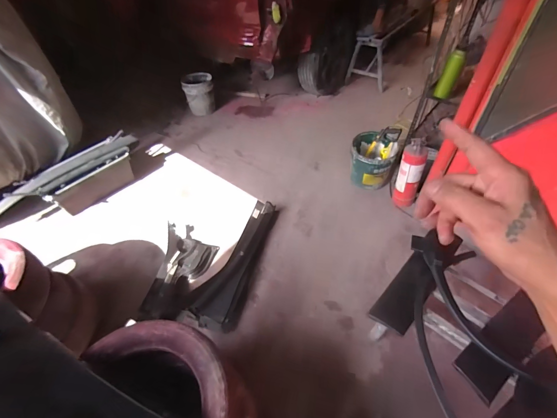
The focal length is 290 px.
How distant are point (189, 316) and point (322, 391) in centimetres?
71.7

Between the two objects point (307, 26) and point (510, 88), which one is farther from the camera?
point (307, 26)

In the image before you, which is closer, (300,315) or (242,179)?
(300,315)

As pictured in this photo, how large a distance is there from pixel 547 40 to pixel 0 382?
2.120 metres

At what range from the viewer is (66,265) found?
1.647 m

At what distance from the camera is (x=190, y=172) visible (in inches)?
82.51

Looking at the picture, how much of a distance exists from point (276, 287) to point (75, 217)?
1466 mm

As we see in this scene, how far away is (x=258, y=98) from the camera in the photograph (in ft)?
8.808

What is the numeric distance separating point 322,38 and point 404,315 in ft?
7.586

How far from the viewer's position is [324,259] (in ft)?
5.627

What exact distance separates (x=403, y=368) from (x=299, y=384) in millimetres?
470

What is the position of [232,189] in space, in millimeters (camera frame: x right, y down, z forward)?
(-319, -134, 2019)

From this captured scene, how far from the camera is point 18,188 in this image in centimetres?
183.5

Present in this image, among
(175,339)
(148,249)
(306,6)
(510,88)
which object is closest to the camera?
(175,339)

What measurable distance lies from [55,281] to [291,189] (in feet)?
5.249

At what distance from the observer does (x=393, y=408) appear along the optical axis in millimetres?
1169

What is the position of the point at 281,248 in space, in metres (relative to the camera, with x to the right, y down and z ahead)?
(0.017, 0.242, 1.790)

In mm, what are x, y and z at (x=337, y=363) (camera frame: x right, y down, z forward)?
(279, 734, 1375)

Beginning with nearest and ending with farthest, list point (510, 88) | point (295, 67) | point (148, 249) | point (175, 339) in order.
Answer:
1. point (175, 339)
2. point (510, 88)
3. point (148, 249)
4. point (295, 67)

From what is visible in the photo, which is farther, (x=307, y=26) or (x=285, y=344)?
(x=307, y=26)

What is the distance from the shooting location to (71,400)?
2.358 feet

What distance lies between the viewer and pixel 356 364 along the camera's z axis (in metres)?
1.346

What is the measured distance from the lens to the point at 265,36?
226.4cm
